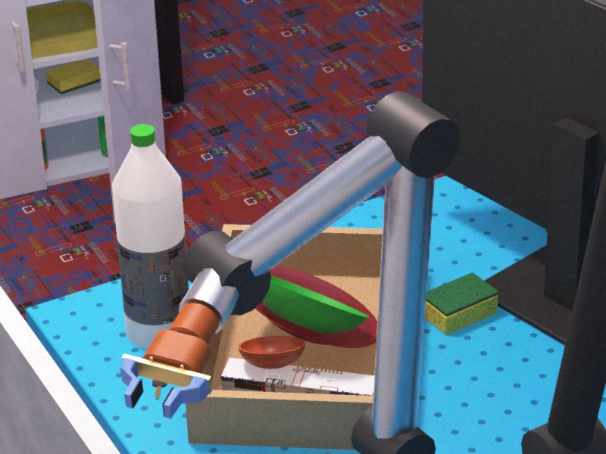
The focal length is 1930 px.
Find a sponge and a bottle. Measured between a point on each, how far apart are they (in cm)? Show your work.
Sponge: pixel (460, 303), depth ≈ 256.1 cm
Bottle: pixel (149, 238), depth ≈ 245.6 cm
Gap in the image plane ≈ 41.3 cm
Depth gap = 256.1 − 245.6 = 10.5 cm
Distance = √(gap in the image plane² + depth gap²) = √(41.3² + 10.5²) = 42.6 cm
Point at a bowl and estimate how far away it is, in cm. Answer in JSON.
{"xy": [310, 308], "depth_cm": 238.7}
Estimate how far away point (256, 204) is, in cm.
410.5
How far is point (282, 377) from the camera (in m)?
2.43
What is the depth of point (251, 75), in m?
4.58
